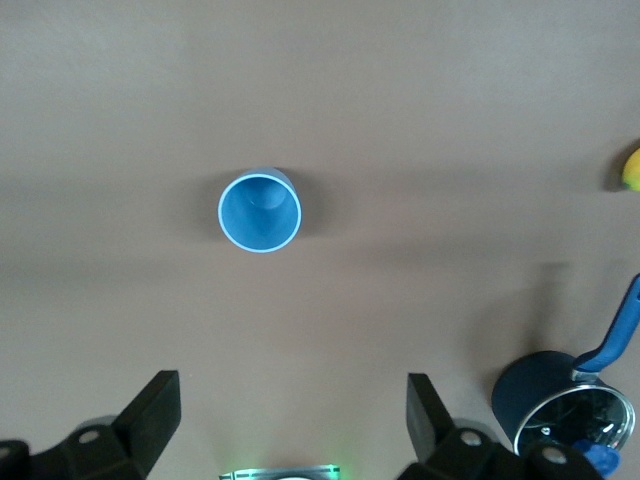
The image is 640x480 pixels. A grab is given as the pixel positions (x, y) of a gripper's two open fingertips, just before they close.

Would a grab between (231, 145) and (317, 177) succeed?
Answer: No

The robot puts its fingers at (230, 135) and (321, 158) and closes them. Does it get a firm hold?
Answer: No

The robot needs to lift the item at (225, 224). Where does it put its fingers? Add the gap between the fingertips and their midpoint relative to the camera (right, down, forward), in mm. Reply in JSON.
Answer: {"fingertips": [[217, 195], [303, 217]], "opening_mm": 90, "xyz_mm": [-62, -35, 398]}

